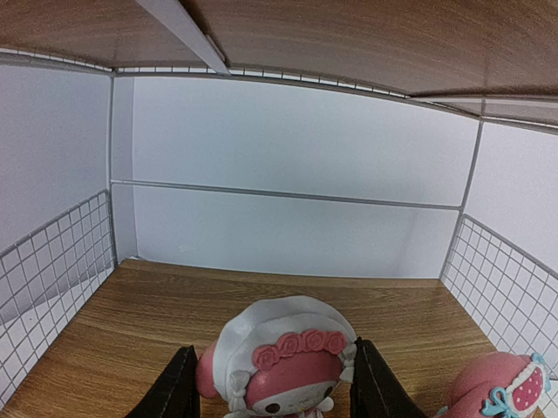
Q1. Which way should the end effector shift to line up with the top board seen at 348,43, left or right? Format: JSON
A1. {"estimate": "right"}

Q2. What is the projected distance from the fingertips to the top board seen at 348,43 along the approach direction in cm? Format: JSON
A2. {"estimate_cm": 5.1}

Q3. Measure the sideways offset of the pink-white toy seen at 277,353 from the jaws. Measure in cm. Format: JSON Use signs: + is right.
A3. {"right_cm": 0.2}

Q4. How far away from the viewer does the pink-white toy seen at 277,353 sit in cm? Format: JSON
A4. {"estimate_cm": 7.4}

